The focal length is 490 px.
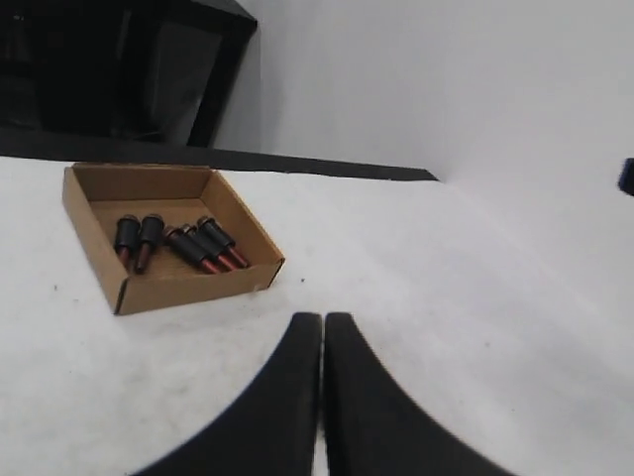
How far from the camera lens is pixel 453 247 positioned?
0.731 metres

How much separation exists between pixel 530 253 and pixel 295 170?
42.4 centimetres

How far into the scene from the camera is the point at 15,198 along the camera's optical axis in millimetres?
440

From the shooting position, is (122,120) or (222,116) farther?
(122,120)

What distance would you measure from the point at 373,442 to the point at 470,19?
947 mm

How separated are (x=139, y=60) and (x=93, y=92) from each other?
3.145 feet

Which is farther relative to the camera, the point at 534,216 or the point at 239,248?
the point at 534,216

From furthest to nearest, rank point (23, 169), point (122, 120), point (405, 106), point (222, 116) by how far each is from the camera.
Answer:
point (122, 120) > point (222, 116) > point (405, 106) > point (23, 169)

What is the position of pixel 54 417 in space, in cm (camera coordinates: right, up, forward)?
(-16.0, -12.3, 30.1)

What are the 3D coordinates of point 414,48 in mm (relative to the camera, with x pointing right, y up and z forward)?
(194, 339, 988)

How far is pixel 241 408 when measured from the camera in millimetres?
75

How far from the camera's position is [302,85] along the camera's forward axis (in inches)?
50.02

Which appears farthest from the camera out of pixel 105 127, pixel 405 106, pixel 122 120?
pixel 122 120

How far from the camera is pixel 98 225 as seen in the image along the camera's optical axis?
39.3 cm

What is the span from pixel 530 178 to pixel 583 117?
0.409 ft

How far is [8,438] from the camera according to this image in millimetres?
281

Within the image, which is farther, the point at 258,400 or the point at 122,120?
the point at 122,120

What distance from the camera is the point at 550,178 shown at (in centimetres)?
80.0

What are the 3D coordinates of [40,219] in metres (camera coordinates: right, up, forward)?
(-0.243, -0.002, 0.431)

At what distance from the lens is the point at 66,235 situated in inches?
16.89

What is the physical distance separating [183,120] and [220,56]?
33.9cm

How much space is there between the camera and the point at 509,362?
54.6 centimetres

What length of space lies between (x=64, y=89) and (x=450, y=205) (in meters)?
0.887
